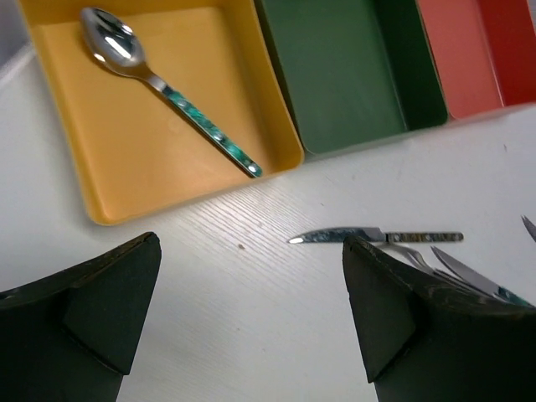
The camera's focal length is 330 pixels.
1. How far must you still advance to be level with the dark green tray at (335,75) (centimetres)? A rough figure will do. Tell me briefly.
28 cm more.
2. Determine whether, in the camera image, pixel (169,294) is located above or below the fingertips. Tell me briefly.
In the camera image, pixel (169,294) is below the fingertips.
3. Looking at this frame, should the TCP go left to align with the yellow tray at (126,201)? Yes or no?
Yes.
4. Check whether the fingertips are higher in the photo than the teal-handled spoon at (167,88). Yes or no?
No.
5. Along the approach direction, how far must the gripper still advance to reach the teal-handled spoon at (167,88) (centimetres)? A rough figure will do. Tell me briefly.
About 20 cm.
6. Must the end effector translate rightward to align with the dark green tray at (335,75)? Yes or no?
Yes.
